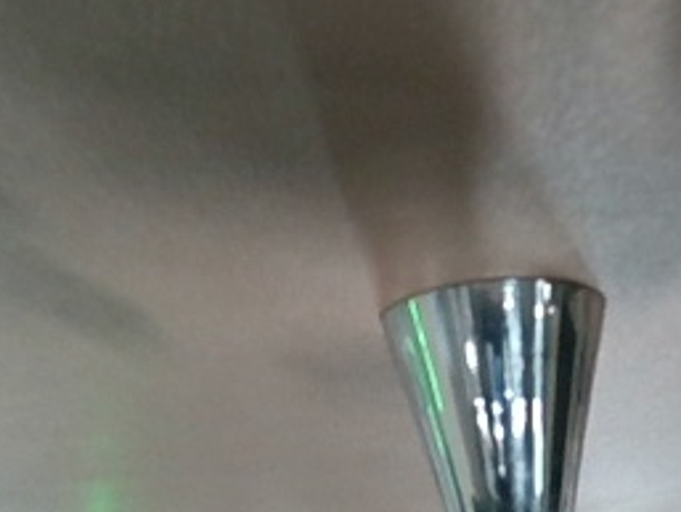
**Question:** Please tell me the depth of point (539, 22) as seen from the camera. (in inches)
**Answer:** 3.8 inches, roughly.

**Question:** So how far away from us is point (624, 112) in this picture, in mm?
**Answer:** Point (624, 112) sits about 114 millimeters away.

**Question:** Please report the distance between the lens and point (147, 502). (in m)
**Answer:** Its depth is about 0.388 meters.

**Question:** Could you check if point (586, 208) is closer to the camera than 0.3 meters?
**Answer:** yep

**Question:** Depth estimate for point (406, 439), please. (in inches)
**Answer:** Depth: 11.9 inches.

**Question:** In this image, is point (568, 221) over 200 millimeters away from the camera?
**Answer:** nope

